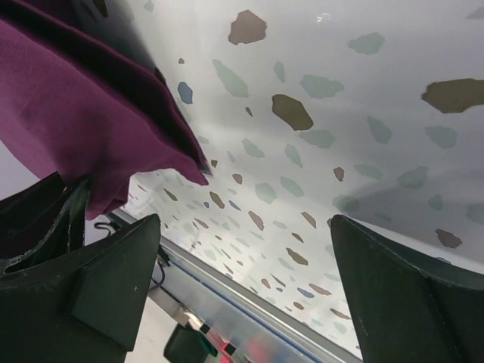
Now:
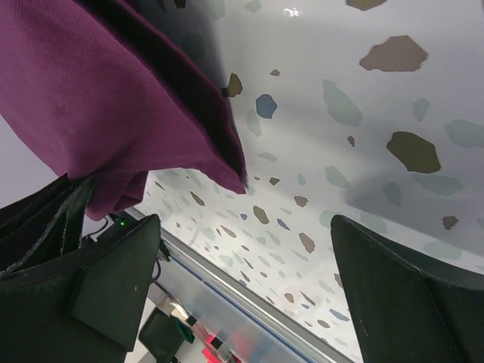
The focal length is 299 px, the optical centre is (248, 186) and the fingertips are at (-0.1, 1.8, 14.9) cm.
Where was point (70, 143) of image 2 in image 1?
[46, 141]
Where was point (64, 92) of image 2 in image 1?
[23, 94]
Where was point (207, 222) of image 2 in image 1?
[184, 217]
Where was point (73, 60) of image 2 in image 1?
[19, 64]
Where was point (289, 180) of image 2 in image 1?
[223, 159]
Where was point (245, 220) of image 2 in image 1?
[208, 208]
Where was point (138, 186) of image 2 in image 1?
[123, 187]
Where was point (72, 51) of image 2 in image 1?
[15, 56]
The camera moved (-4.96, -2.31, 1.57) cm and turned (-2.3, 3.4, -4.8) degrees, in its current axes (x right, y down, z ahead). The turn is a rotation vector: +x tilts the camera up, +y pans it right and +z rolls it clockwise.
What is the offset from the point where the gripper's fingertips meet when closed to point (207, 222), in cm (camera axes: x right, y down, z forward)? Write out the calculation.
Match in image 1: (184, 217)
Lens distortion: small
Without the rotation = (184, 217) rotated by (2.3, -3.4, 4.8) degrees = (164, 199)
Disparity in x = 164 − 207 = -43 px
Pixels from centre = 164 − 248 = -84 px
Depth = (focal length × move right − pixels from centre × move ahead) / disparity = (299 × (-4.96) − (-84) × 1.57) / (-43) = (-1483.04 − (-131.88)) / (-43) = -1351.16 / (-43) = 31.4 cm
Right of the camera = (x − centre x) × depth / focal length = (207 − 248) × 31.4 / 299 = -4.3 cm
Down from the camera = (y − centre y) × depth / focal length = (222 − 186) × 31.4 / 299 = 3.8 cm
From the fingertips = (right, down, depth) − fingertips = (-4.3, 3.8, 31.4) − (-0.1, 1.8, 14.9) = (-4.2, 2.0, 16.5) cm
Between the fingers? no
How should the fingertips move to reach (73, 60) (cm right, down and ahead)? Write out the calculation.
Match in image 1: (19, 64)
Lens distortion: small
Without the rotation = (19, 64) rotated by (2.3, -3.4, 4.8) degrees = (-3, 22)
Disparity in x = -3 − 73 = -76 px
Pixels from centre = -3 − 248 = -251 px
Depth = (focal length × move right − pixels from centre × move ahead) / disparity = (299 × (-4.96) − (-251) × 1.57) / (-76) = (-1483.04 − (-394.07)) / (-76) = -1088.97 / (-76) = 14.3 cm
Right of the camera = (x − centre x) × depth / focal length = (73 − 248) × 14.3 / 299 = -8.4 cm
Down from the camera = (y − centre y) × depth / focal length = (60 − 186) × 14.3 / 299 = -6.0 cm
From the fingertips = (right, down, depth) − fingertips = (-8.4, -6.0, 14.3) − (-0.1, 1.8, 14.9) = (-8.3, -7.8, -0.6) cm
Between the fingers? no
